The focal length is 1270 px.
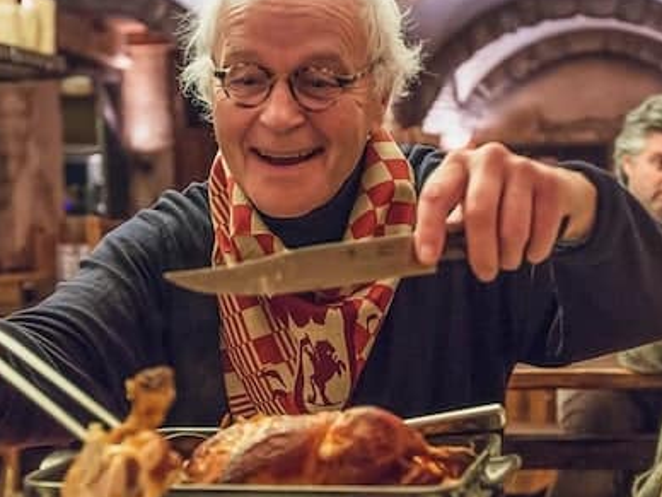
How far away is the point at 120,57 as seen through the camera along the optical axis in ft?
33.6

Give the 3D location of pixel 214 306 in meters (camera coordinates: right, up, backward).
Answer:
(-0.20, -0.10, -2.15)

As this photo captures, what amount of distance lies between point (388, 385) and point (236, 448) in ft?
3.08

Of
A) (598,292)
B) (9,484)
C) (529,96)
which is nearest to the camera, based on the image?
(598,292)

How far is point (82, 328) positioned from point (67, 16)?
772 cm

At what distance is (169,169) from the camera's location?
10.1 m

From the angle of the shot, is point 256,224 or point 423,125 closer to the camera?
point 256,224

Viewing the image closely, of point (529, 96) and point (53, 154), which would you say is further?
point (529, 96)

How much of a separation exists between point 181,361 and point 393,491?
1.15 metres

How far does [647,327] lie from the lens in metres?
1.86

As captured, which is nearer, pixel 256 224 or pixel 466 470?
pixel 466 470

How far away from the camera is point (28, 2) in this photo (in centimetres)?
536

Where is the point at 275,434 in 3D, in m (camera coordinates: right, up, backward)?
(-0.05, -0.17, -1.18)

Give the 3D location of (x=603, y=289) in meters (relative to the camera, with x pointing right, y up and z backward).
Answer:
(0.39, -0.06, -1.81)

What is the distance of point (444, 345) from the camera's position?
2.12 m

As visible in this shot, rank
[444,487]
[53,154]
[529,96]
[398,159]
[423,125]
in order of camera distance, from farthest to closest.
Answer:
[529,96] > [423,125] > [53,154] > [398,159] > [444,487]

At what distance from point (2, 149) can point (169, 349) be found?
5.28 metres

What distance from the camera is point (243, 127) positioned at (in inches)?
81.3

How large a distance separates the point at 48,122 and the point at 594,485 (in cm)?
457

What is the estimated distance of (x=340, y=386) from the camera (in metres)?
2.07

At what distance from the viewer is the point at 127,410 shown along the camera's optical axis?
7.23ft

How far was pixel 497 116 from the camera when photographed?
16.1m

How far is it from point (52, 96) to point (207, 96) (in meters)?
5.74
